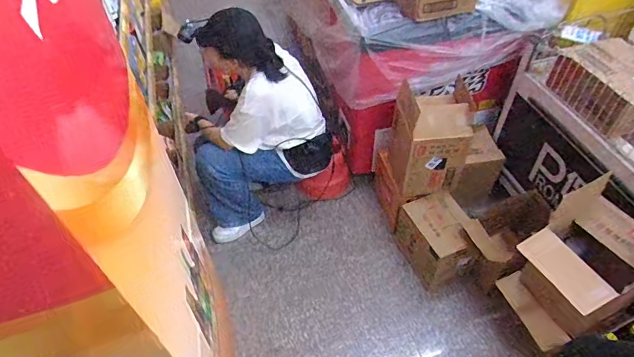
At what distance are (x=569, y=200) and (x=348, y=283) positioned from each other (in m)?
0.87

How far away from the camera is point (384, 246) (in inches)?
72.19

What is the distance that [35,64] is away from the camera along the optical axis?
988 millimetres

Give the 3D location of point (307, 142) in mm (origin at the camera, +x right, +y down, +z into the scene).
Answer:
(-35, -141, 1656)

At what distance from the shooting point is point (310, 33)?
2.10m

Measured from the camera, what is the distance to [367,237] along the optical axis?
6.117 ft

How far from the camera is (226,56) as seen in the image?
1.40 metres

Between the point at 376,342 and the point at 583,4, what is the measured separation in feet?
4.67

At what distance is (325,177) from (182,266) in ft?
2.77

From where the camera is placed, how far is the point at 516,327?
146.0 centimetres

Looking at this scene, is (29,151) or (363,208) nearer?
(29,151)

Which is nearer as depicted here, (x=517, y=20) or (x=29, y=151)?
(x=29, y=151)

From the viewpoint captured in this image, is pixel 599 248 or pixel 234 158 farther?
pixel 234 158

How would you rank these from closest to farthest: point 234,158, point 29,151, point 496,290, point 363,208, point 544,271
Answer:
point 29,151 → point 544,271 → point 496,290 → point 234,158 → point 363,208

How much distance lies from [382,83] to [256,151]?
0.56m

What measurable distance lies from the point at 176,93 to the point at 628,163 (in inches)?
82.60

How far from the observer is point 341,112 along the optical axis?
6.487ft

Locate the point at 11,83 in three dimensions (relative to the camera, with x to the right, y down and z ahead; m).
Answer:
(-0.687, -0.214, 0.975)

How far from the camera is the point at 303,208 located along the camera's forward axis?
189.4 cm

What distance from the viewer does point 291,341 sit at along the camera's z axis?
155.4 centimetres

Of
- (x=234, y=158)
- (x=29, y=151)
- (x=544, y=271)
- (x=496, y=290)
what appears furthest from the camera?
(x=234, y=158)

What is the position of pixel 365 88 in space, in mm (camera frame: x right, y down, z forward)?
(197, -359, 1682)

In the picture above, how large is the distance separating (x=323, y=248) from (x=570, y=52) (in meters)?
1.19
